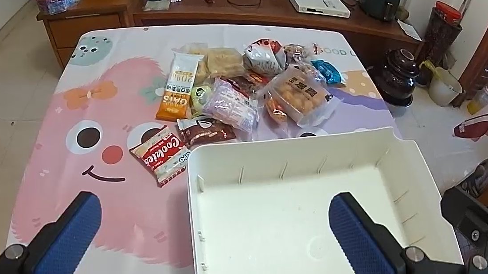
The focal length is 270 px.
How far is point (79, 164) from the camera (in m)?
0.37
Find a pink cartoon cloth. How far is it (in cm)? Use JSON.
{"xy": [107, 137], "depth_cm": 40.8}
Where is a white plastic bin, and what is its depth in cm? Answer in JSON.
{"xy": [294, 242], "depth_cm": 30.7}
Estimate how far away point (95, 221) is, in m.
0.10
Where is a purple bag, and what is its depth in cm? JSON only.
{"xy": [230, 106], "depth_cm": 41.2}
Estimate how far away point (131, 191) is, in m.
0.35
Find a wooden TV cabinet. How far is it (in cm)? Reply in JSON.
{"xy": [240, 12], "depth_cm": 128.3}
